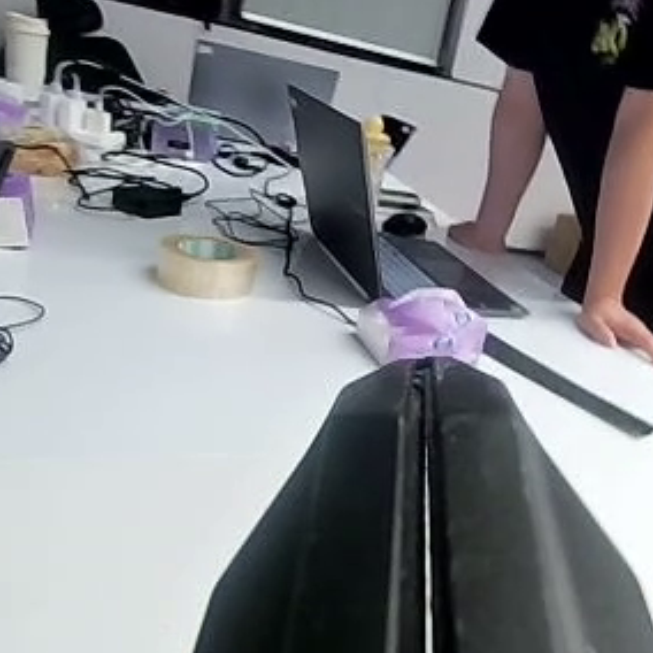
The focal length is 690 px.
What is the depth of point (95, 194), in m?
1.02
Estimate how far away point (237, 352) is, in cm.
69.0
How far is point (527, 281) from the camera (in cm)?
115.9
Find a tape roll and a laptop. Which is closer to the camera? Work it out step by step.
Tape roll: at (198, 265), depth ≈ 77.6 cm
Laptop: at (336, 201), depth ≈ 93.9 cm
Compare the depths: 77.6 < 93.9
Closer to the camera: tape roll
